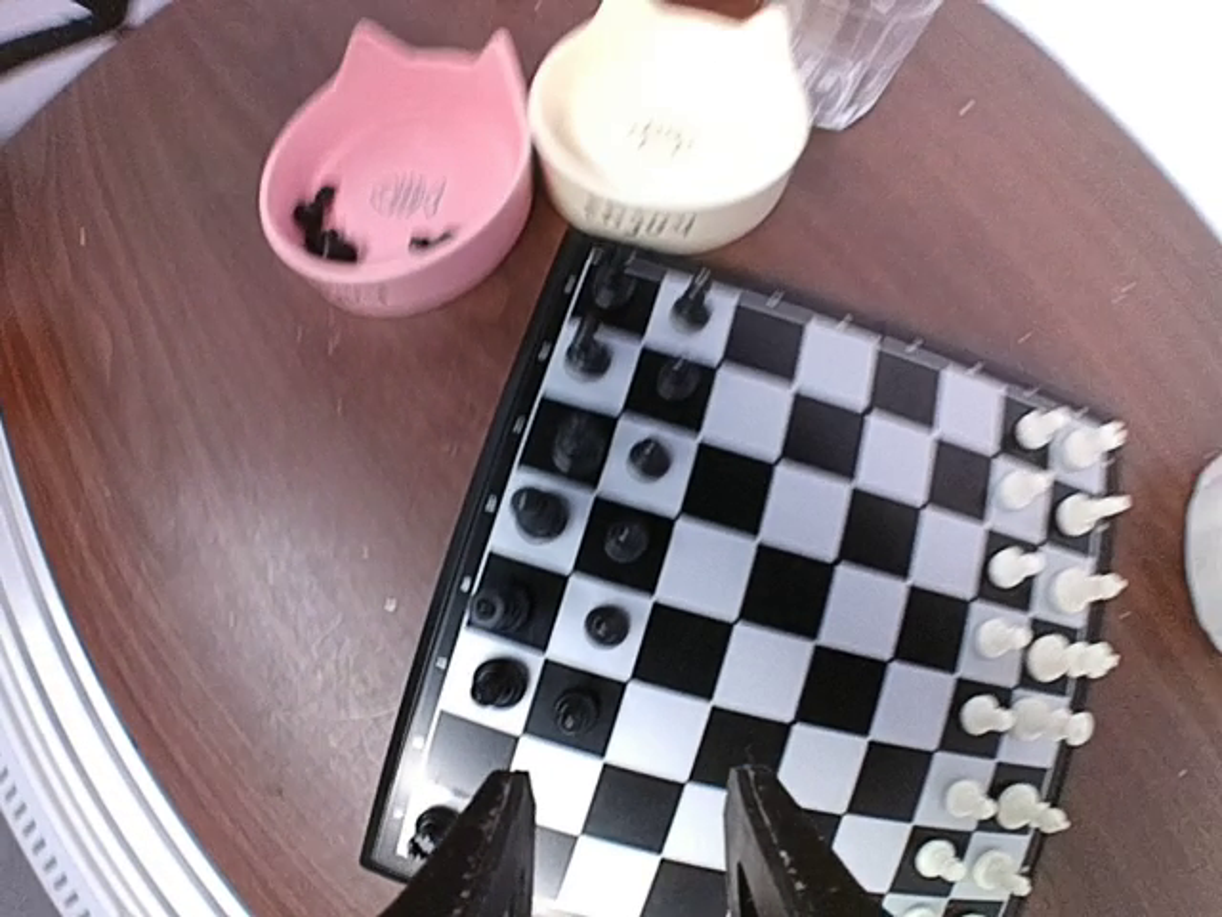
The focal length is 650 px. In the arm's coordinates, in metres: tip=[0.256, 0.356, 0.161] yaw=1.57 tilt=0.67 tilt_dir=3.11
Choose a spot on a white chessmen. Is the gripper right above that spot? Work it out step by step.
White chessmen: at (1012, 564)
Spot straight below the gripper: (623, 701)
Gap right in the picture ≈ 0.160 m
Gap up in the picture ≈ 0.041 m
Picture right, in the arm's axes = (cos(yaw), sin(yaw)) = (cos(1.57), sin(1.57)) = (0.001, 1.000)
Picture up, in the arm's axes = (-sin(yaw), cos(yaw)) = (-1.000, 0.001)
Move = gap right × picture right + gap up × picture up = 0.160 × (0.001, 1.000) + 0.041 × (-1.000, 0.001) = (-0.041, 0.160) m
New position = tip + move = (0.256, 0.356) + (-0.041, 0.160) = (0.215, 0.516) m
Length of the move = √((-0.041)² + 0.160²) = 0.165 m
Lined up (within 0.02 m)? 0.165 ≥ 0.02, so no
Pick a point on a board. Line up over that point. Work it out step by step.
Board: at (808, 593)
Spot straight below the gripper: (623, 701)
Gap right in the picture ≈ 0.071 m
Gap up in the picture ≈ 0.037 m
Picture right, in the arm's axes = (cos(yaw), sin(yaw)) = (cos(1.57), sin(1.57)) = (0.001, 1.000)
Picture up, in the arm's axes = (-sin(yaw), cos(yaw)) = (-1.000, 0.001)
Move = gap right × picture right + gap up × picture up = 0.071 × (0.001, 1.000) + 0.037 × (-1.000, 0.001) = (-0.037, 0.071) m
New position = tip + move = (0.256, 0.356) + (-0.037, 0.071) = (0.219, 0.427) m
Length of the move = √((-0.037)² + 0.071²) = 0.080 m
Lined up before moving (within 0.02 m)? 0.080 ≥ 0.02, so no
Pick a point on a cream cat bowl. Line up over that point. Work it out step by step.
Cream cat bowl: at (669, 115)
Spot straight below the gripper: (623, 701)
Gap right in the picture ≈ 0.029 m
Gap up in the picture ≈ 0.266 m
Picture right, in the arm's axes = (cos(yaw), sin(yaw)) = (cos(1.57), sin(1.57)) = (0.001, 1.000)
Picture up, in the arm's axes = (-sin(yaw), cos(yaw)) = (-1.000, 0.001)
Move = gap right × picture right + gap up × picture up = 0.029 × (0.001, 1.000) + 0.266 × (-1.000, 0.001) = (-0.266, 0.029) m
New position = tip + move = (0.256, 0.356) + (-0.266, 0.029) = (-0.010, 0.385) m
Length of the move = √((-0.266)² + 0.029²) = 0.268 m
Lined up before moving (within 0.02 m)? 0.268 ≥ 0.02, so no
